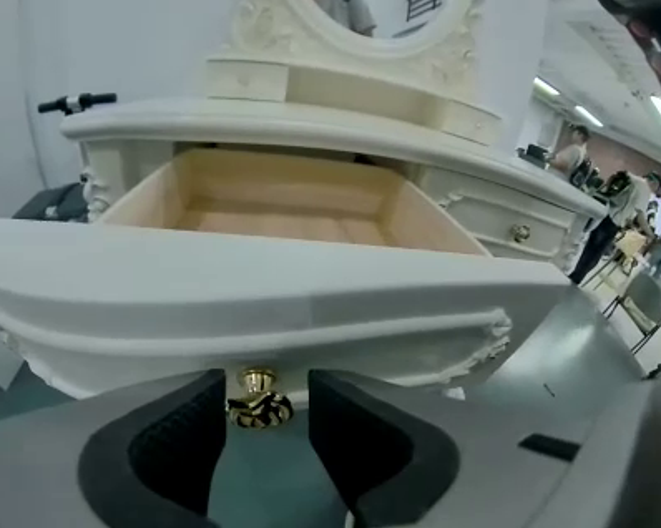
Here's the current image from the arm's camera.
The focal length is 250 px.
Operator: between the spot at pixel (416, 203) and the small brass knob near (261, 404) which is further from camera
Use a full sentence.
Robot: Of the spot at pixel (416, 203) and the small brass knob near (261, 404), the one sitting further away is the spot at pixel (416, 203).
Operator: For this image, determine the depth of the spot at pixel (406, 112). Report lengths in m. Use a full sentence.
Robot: The spot at pixel (406, 112) sits 0.604 m from the camera.
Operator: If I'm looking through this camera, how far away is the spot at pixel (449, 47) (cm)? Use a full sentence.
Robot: Seen from the camera, the spot at pixel (449, 47) lies at a depth of 52.9 cm.
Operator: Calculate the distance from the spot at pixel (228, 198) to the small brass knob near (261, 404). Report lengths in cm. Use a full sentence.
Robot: Measured point to point, the spot at pixel (228, 198) and the small brass knob near (261, 404) are 32.5 cm apart.
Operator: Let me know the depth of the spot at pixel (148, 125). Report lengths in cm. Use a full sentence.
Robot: From the lens, the spot at pixel (148, 125) is about 20.0 cm away.
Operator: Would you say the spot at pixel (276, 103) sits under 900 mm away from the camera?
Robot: yes
